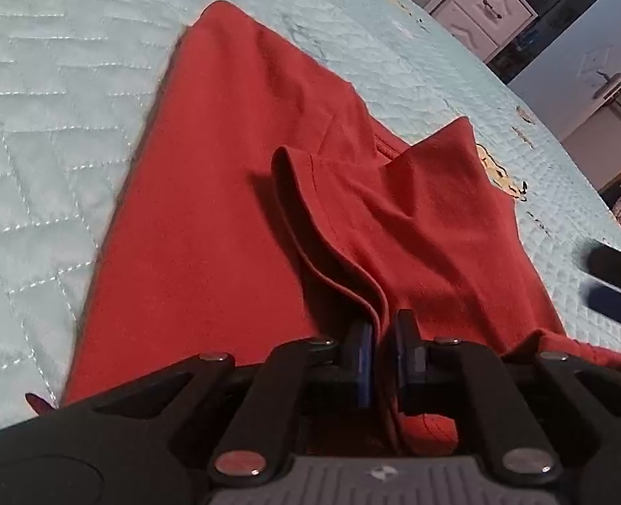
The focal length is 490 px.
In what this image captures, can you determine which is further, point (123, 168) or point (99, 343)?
point (123, 168)

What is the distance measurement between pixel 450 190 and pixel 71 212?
147 mm

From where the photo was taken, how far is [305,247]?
0.524 feet

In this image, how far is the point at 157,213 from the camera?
5.16 inches

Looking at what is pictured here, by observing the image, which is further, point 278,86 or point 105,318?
point 278,86

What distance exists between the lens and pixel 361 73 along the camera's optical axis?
1.202ft

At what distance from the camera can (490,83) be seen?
99.2cm

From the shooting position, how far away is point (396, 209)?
185mm

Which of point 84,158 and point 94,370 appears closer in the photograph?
point 94,370

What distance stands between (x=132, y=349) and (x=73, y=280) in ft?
0.071

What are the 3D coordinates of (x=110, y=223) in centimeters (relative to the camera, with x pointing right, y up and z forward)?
(-5.4, 0.7, 12.4)

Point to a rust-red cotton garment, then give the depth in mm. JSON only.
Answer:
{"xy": [235, 176], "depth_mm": 159}

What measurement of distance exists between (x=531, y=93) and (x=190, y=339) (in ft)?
10.452

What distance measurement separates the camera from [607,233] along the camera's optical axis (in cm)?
81.1

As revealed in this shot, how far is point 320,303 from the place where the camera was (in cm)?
15.2

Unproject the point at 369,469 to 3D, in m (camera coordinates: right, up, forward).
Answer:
(0.007, -0.030, 0.063)

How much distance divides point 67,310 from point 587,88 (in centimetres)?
288.6

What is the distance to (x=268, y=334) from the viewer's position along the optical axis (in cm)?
13.2
